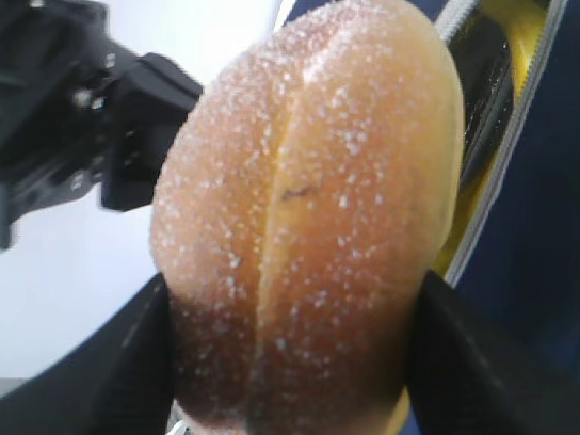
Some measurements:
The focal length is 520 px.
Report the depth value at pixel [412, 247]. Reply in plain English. The depth is 99 millimeters.
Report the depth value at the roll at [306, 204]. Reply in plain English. The depth is 93 millimeters.
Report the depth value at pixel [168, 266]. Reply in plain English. The depth is 104 millimeters.
